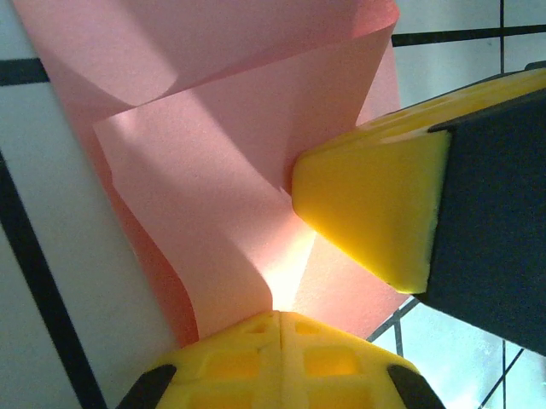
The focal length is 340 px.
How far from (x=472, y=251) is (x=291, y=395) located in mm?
42

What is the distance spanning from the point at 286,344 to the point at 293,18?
0.263ft

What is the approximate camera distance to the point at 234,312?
3.43 inches

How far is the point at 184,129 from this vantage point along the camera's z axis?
7.4 centimetres

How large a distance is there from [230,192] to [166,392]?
1.75 inches

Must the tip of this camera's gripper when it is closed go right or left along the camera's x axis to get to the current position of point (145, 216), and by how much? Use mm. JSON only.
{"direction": "left", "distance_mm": 28}

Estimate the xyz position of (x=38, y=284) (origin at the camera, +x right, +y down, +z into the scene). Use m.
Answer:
(-0.043, 0.014, 0.061)

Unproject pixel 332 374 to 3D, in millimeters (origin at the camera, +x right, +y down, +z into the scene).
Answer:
(13, 37, 74)

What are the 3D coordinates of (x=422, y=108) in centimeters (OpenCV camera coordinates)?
(4.0, -2.6, 8.9)

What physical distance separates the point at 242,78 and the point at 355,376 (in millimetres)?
69

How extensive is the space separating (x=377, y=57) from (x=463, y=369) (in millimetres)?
165

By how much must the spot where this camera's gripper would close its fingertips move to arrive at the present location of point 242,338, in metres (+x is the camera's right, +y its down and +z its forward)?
(-0.008, -0.005, -0.019)

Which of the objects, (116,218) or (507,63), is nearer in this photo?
(116,218)

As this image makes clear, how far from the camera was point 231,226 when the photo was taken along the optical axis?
0.084 m

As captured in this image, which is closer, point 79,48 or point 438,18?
point 79,48

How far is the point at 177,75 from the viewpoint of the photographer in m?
0.072

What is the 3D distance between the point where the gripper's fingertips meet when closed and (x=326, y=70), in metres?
0.074

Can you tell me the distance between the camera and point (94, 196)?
0.065m

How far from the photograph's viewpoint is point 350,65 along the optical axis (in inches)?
3.95

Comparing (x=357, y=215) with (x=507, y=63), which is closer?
(x=357, y=215)

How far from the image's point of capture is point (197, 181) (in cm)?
7.7

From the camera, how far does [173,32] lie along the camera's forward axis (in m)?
0.070

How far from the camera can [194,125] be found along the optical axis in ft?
0.247

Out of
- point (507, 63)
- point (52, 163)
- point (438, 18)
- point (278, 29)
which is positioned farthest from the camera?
point (507, 63)

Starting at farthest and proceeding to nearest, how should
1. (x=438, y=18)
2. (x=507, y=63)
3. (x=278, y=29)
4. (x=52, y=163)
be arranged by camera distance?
(x=507, y=63) → (x=438, y=18) → (x=278, y=29) → (x=52, y=163)

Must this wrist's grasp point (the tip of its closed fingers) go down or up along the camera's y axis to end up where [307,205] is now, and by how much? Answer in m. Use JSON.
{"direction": "up", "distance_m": 0.034}
